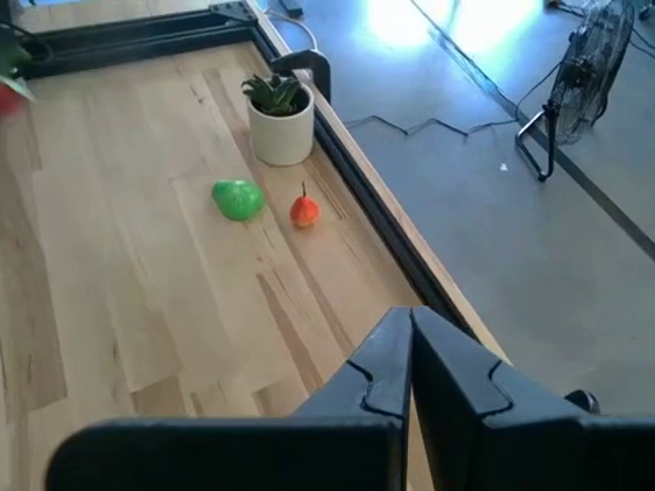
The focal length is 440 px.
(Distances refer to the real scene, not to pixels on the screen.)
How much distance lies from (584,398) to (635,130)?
7.140 ft

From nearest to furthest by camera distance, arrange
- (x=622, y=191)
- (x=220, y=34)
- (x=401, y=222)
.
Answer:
(x=401, y=222) → (x=220, y=34) → (x=622, y=191)

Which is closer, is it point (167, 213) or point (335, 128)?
point (167, 213)

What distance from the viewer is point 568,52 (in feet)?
5.013

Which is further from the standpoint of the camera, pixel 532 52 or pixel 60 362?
pixel 532 52

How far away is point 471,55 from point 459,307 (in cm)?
224.2

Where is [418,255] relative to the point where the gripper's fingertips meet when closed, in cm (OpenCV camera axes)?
(7.6, -0.8, 35.5)

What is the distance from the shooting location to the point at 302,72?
0.636 m

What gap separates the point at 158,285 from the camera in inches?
17.70

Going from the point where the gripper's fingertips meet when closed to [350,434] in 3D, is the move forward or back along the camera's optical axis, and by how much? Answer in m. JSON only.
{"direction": "back", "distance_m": 0.073}

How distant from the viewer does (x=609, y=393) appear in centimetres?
125.9

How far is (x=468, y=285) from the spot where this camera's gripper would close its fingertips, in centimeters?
144.1

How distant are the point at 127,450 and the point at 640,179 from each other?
7.439ft

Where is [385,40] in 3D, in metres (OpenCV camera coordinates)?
(0.314, -1.095, 2.326)

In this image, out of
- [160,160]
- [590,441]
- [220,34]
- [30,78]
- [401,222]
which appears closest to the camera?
[590,441]

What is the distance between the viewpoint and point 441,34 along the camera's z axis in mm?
2382

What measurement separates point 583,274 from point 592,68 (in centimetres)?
79.3

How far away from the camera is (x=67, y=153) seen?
0.547m

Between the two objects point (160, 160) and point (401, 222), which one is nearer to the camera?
point (401, 222)

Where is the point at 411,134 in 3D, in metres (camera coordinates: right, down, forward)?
(0.370, -0.485, 1.896)

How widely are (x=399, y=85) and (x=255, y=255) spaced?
185.5 cm

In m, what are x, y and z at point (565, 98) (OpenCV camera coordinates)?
(0.906, -0.559, 1.587)

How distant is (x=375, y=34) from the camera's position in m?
2.347

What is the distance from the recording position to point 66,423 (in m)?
0.374

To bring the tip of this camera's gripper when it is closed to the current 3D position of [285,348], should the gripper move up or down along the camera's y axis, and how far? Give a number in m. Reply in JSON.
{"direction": "down", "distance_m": 0.077}

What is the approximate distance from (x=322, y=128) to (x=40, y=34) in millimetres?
420

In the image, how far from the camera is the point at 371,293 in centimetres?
44.9
